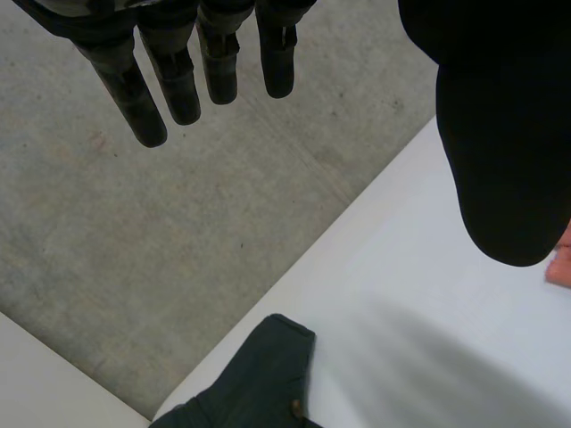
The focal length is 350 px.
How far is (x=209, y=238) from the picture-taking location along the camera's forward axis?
0.659 metres

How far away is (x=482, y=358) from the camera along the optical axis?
0.242 meters

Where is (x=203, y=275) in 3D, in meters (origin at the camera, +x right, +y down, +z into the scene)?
(-0.156, 0.112, 0.663)

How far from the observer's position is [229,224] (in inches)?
26.15

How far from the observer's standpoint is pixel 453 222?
0.385 m

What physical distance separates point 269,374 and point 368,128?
0.524 metres

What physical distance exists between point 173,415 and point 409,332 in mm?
250

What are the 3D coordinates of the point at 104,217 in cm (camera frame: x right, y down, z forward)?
(-32.1, 0.0, 61.7)

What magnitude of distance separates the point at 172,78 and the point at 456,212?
36.2 centimetres

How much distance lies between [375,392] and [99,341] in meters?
0.546

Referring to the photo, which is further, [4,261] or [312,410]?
[4,261]

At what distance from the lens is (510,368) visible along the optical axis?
0.223m

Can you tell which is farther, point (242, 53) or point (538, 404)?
point (242, 53)

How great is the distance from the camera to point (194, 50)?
62.1cm

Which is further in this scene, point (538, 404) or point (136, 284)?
point (136, 284)

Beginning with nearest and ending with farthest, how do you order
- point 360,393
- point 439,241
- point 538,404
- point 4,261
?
point 538,404
point 360,393
point 439,241
point 4,261

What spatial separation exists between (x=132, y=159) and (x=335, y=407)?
519mm

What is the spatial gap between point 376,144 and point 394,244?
326 mm

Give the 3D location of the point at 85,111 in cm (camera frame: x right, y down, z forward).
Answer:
(-34.5, -18.0, 59.5)

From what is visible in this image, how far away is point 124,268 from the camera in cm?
63.2

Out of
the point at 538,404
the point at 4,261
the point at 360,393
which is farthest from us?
the point at 4,261

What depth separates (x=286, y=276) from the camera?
26.32 inches

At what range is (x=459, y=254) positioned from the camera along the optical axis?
34.0 cm
